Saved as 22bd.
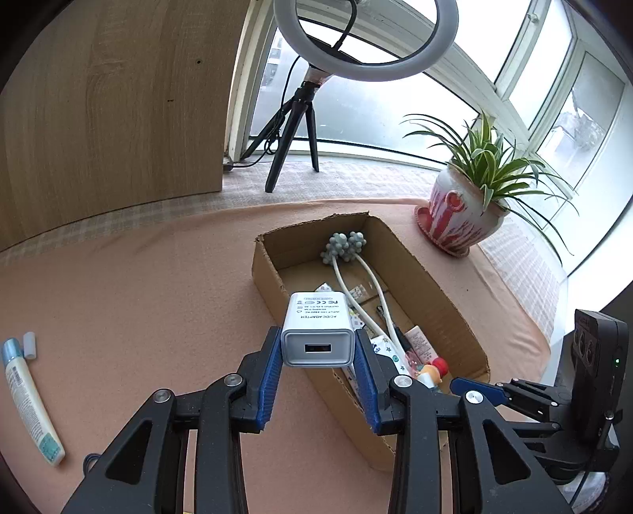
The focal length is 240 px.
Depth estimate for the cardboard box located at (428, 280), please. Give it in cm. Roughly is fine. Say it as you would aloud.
twenty-seven centimetres

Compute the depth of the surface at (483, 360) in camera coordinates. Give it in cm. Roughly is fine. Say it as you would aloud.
twenty-two centimetres

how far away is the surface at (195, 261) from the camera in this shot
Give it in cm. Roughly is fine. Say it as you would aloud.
twenty-six centimetres

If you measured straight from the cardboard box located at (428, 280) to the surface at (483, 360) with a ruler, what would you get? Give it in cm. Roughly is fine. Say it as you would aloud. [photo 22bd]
twelve centimetres

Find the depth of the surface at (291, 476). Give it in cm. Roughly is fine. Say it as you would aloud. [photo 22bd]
fifteen centimetres

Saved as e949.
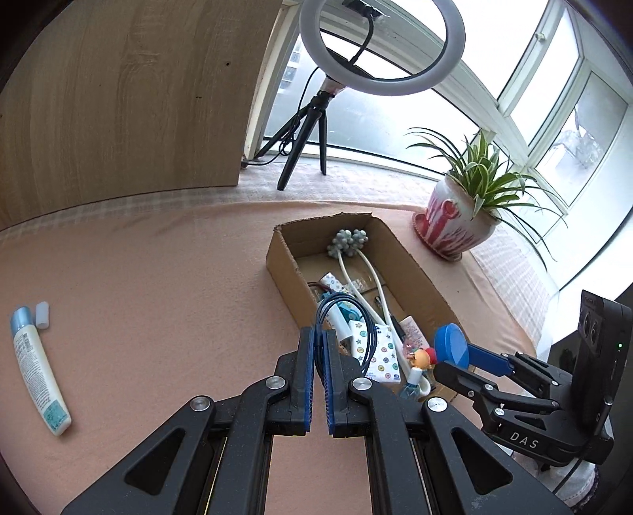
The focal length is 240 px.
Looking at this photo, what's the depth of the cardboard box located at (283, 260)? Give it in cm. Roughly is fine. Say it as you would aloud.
twenty-five centimetres

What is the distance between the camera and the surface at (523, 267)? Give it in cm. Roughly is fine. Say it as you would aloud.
seventy-three centimetres

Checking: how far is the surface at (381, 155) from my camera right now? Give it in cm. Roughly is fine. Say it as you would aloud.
sixty-eight centimetres

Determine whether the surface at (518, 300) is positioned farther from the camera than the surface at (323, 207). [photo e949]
yes

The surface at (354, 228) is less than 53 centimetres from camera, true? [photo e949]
yes

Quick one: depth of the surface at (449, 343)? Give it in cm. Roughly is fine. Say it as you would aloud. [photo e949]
sixteen centimetres

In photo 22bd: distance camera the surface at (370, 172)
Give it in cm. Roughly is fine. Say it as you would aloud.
fifty-six centimetres

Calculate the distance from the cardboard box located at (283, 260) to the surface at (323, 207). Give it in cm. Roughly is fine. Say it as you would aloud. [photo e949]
twenty centimetres

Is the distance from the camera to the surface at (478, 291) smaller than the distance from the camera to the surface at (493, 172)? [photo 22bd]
no

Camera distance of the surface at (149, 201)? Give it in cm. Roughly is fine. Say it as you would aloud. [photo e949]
twenty-nine centimetres

